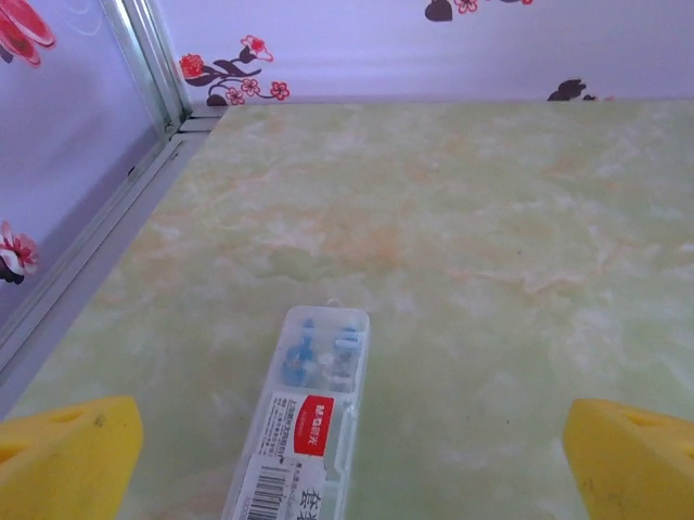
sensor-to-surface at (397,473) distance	16.7 cm
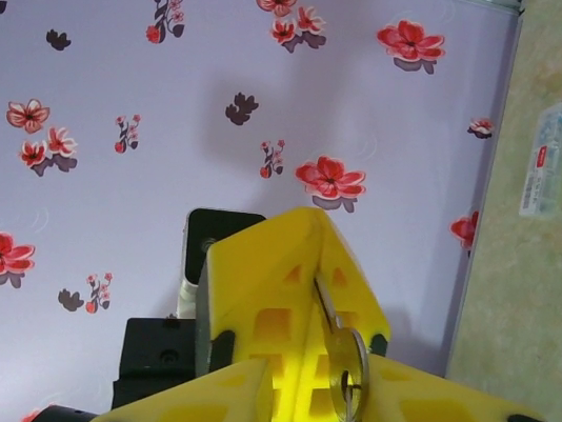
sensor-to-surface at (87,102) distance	69.9 cm
